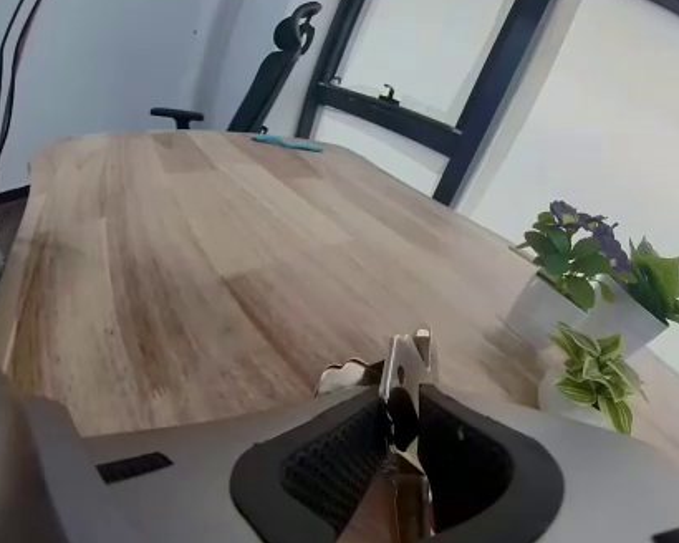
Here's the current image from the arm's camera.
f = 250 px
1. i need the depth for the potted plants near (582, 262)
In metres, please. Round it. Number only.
0.15
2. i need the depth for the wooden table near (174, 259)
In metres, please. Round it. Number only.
0.19
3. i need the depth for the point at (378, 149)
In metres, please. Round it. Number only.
1.03
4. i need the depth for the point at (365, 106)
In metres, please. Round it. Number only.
1.00
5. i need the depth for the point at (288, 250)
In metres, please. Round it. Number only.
0.25
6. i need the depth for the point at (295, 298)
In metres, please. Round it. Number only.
0.20
